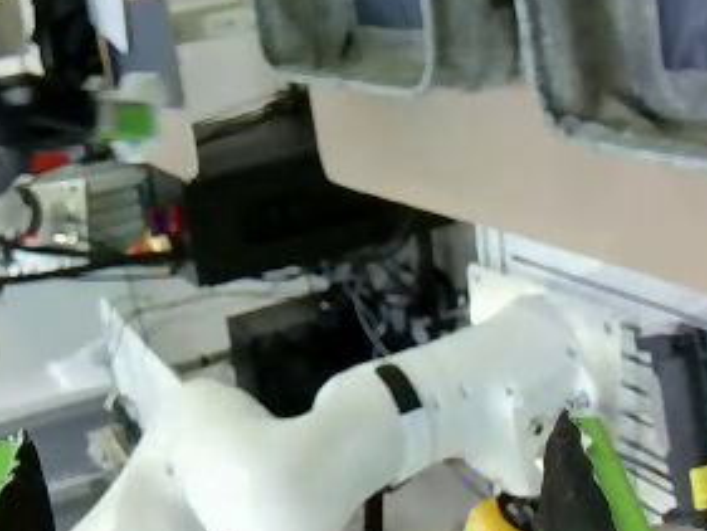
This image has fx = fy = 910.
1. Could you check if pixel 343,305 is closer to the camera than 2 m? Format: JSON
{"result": false}
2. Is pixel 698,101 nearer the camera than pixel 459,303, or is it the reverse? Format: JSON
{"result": "pixel 698,101"}
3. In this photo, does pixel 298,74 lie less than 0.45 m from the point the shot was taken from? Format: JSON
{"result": false}
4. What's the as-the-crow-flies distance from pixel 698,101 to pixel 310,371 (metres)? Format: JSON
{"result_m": 2.62}
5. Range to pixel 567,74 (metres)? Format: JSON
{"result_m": 0.50}
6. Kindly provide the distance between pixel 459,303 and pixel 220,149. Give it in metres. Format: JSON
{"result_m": 0.87}
